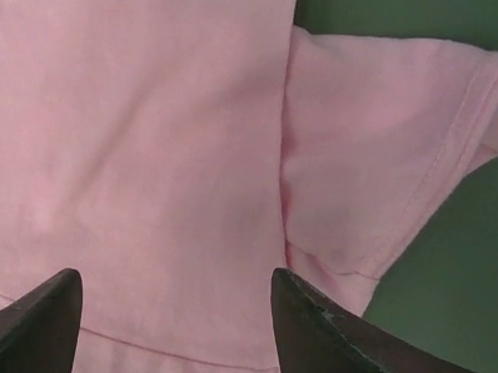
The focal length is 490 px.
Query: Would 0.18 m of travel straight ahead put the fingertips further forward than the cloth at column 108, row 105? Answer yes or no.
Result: yes
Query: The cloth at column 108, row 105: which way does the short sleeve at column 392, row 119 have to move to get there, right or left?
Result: left
